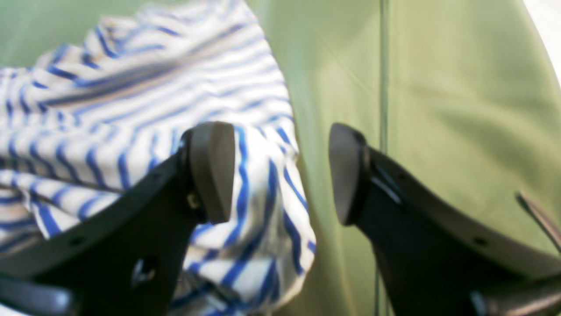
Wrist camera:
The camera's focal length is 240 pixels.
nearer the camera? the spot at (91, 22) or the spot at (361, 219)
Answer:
the spot at (361, 219)
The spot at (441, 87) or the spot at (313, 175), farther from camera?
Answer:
the spot at (441, 87)
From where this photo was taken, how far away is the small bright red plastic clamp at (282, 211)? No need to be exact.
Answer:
I'd need a view that shows the small bright red plastic clamp, and this one doesn't.
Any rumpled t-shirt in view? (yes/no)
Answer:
yes
